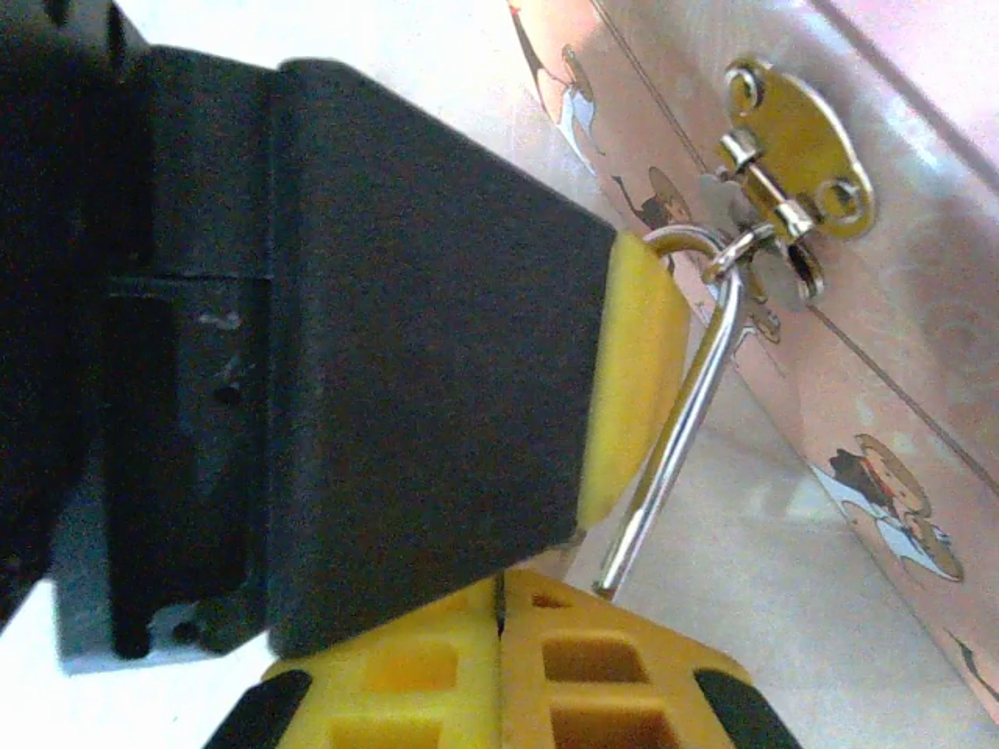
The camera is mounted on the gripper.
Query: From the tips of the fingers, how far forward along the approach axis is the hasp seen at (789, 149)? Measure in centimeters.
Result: 0.7 cm
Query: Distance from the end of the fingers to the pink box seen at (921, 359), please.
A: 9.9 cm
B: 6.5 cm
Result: B: 6.5 cm
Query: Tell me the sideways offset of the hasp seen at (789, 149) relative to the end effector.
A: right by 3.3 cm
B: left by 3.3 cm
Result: A: right by 3.3 cm
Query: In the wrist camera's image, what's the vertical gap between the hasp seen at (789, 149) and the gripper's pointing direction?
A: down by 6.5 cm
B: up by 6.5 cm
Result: B: up by 6.5 cm
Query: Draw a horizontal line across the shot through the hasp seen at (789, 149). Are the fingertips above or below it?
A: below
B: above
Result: A: below
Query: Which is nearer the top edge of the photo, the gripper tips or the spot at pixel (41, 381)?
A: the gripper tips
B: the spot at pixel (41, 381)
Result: B: the spot at pixel (41, 381)
